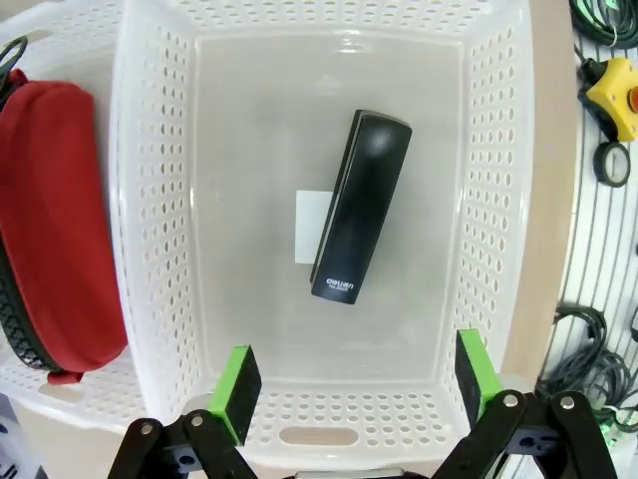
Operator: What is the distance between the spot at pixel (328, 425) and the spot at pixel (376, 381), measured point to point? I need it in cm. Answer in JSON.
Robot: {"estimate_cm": 5.6}
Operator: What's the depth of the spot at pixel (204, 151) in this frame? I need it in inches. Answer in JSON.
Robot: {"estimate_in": 9.2}
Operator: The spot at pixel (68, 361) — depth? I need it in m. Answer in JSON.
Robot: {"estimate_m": 0.184}
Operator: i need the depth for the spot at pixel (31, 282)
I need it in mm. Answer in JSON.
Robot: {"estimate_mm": 166}
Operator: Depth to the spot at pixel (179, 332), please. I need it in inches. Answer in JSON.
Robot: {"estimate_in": 9.1}
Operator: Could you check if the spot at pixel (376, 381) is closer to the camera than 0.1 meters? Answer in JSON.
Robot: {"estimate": false}
